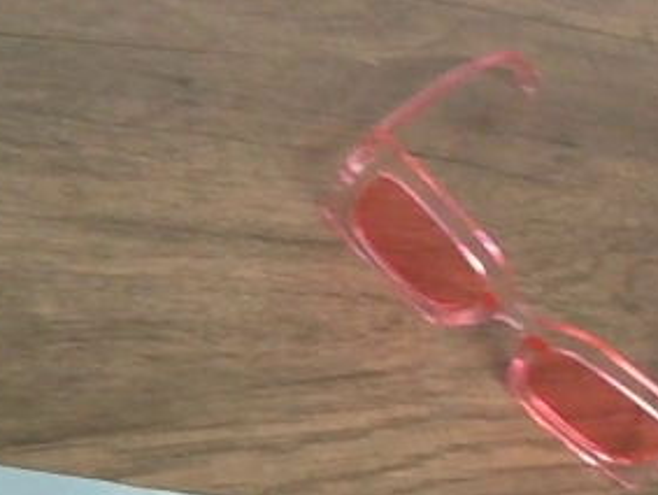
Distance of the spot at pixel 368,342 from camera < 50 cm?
yes
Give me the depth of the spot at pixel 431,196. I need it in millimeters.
321 mm
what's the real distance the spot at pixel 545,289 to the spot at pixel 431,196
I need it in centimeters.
5.8 cm
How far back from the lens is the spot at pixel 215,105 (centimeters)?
31.8 cm
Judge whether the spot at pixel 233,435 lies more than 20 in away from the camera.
no
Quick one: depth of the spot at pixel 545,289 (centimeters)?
33.7 cm
